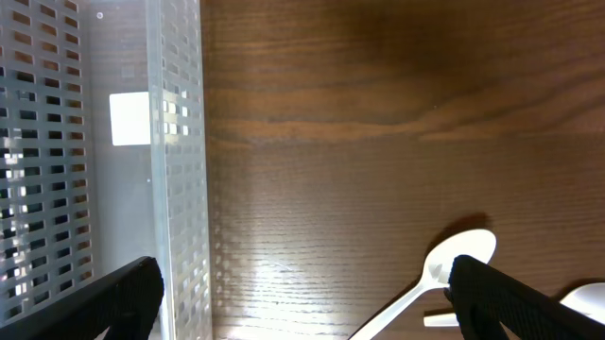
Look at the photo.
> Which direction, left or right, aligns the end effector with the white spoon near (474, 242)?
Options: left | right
right
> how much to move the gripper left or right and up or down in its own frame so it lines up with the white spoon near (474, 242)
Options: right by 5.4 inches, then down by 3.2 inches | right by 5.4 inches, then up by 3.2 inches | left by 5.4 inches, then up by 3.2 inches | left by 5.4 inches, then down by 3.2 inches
right by 5.4 inches, then down by 3.2 inches
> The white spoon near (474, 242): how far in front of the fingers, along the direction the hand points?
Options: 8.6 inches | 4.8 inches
4.8 inches
